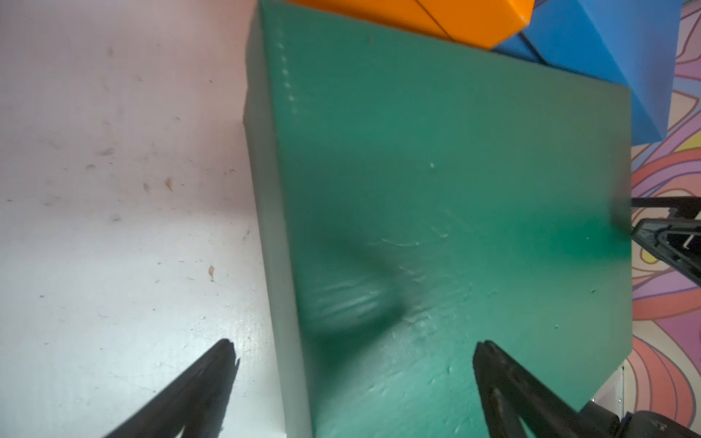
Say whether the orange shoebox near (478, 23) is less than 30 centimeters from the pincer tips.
Yes
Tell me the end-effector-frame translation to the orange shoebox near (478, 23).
Right 8.4 centimeters, then up 12.1 centimeters, then forward 13.6 centimeters
